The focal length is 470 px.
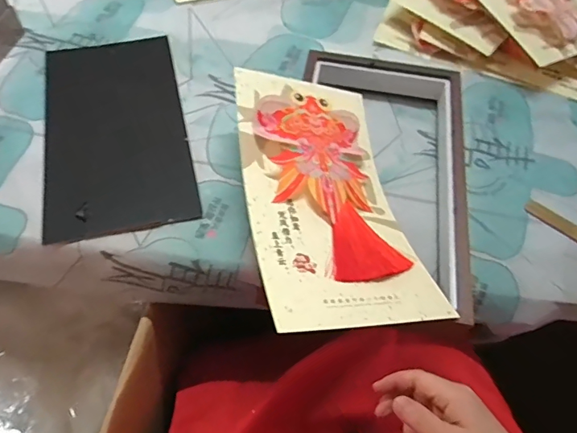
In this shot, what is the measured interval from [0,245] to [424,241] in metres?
0.466

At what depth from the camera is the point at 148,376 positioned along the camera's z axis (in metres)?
0.544

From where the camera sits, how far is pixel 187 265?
0.496m

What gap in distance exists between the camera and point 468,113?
25.12 inches

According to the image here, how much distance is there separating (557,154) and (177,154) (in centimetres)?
52.6

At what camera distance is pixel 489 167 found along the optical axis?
1.912ft

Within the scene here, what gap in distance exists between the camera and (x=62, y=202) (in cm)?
51.8

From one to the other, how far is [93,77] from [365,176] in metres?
0.396

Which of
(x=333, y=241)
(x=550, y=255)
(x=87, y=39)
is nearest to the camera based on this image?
(x=333, y=241)

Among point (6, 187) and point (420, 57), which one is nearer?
point (6, 187)

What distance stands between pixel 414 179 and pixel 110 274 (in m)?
0.370

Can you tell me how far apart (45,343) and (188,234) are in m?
0.360

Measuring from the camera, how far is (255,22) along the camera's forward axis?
73.3cm

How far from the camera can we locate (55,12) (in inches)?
28.31

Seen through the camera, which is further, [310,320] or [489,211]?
[489,211]

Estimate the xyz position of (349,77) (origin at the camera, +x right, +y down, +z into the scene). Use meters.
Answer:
(0.081, -0.185, 0.625)

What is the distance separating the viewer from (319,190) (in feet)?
1.590

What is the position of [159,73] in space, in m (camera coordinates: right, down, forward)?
(-0.178, -0.197, 0.643)

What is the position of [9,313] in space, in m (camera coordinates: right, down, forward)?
(-0.406, 0.141, 0.672)

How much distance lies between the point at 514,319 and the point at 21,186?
567 mm

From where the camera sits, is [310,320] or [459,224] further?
[459,224]

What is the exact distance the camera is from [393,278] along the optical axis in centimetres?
44.1

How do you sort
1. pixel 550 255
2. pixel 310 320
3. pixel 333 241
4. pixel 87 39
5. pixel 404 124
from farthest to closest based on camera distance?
1. pixel 87 39
2. pixel 404 124
3. pixel 550 255
4. pixel 333 241
5. pixel 310 320
